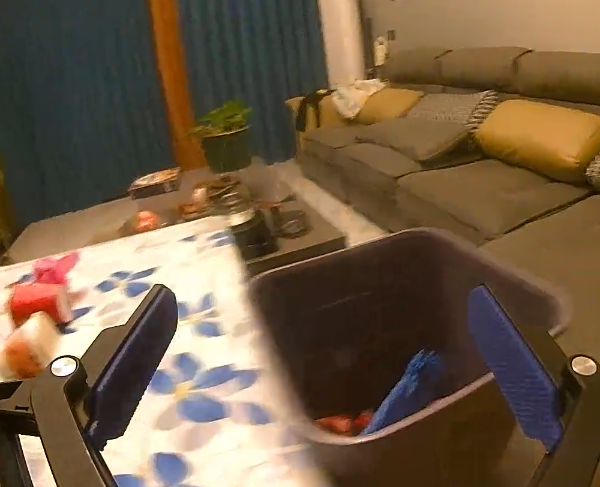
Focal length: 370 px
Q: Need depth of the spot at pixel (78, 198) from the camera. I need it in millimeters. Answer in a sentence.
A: The camera sees the spot at pixel (78, 198) at a depth of 3053 mm.
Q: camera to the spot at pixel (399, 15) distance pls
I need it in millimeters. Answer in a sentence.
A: From the viewpoint of this photo, the spot at pixel (399, 15) is 2569 mm away.
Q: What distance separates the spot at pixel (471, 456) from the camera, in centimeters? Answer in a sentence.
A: The estimated depth of the spot at pixel (471, 456) from the camera is 27.2 cm.
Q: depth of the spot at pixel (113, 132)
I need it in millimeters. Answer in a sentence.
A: The camera sees the spot at pixel (113, 132) at a depth of 2952 mm.
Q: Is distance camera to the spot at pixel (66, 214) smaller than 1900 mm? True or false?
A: False
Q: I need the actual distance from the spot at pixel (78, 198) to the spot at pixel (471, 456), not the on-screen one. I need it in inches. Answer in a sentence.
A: In the real scene, the spot at pixel (78, 198) and the spot at pixel (471, 456) are separated by 142.5 in, point to point.
